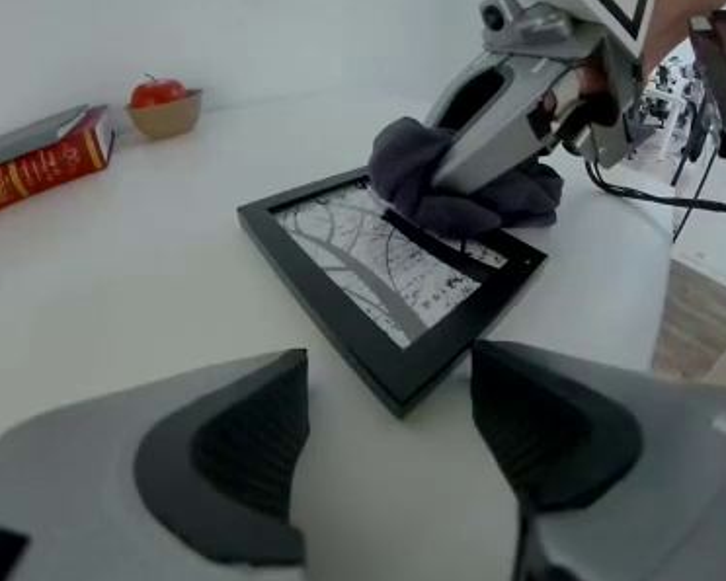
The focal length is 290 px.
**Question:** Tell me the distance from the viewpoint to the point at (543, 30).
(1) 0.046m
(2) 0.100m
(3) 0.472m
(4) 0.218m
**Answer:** (2) 0.100m

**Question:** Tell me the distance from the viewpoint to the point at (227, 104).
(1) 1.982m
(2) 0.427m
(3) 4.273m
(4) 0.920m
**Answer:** (2) 0.427m

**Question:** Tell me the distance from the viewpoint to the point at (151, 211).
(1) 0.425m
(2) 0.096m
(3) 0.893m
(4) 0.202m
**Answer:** (4) 0.202m

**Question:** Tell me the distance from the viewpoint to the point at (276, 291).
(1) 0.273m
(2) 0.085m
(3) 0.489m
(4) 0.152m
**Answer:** (4) 0.152m

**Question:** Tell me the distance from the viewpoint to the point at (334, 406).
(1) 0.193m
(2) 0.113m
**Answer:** (2) 0.113m

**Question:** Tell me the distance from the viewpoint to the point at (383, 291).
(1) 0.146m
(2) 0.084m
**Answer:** (1) 0.146m

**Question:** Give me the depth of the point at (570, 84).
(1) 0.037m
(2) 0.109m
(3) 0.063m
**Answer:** (2) 0.109m

